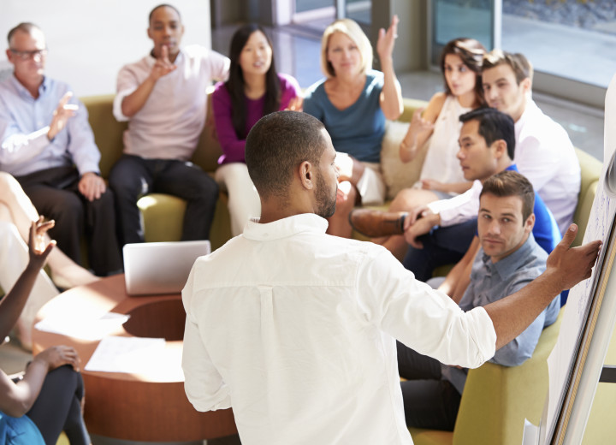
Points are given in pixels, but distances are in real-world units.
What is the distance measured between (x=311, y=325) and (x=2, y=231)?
8.86ft

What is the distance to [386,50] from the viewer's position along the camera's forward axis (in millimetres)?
4168

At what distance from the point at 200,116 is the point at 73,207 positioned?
96 cm

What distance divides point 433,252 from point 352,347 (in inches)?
86.7

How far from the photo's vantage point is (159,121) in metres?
4.65

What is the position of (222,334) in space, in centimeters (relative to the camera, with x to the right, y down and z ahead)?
(-18, 23, 170)

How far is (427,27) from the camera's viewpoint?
8.35 m

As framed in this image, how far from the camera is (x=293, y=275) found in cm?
160

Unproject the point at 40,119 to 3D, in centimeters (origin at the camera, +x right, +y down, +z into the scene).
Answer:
(-144, -56, 439)

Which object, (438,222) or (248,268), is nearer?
(248,268)

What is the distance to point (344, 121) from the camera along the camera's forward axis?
173 inches

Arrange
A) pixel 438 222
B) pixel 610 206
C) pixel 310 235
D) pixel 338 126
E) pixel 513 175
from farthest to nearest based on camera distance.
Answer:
pixel 338 126
pixel 438 222
pixel 513 175
pixel 310 235
pixel 610 206

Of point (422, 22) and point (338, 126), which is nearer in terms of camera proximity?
point (338, 126)

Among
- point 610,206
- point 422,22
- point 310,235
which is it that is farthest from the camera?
point 422,22

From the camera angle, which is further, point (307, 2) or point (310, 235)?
point (307, 2)

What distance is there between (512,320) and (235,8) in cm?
979

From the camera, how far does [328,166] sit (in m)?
1.64

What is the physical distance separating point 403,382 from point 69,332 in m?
1.29

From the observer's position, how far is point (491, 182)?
264 centimetres

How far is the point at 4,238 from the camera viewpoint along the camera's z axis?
3867 mm

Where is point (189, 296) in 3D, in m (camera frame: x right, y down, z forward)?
(-0.25, 0.16, 1.75)

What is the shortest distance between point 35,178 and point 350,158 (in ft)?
5.45

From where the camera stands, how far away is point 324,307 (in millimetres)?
1584
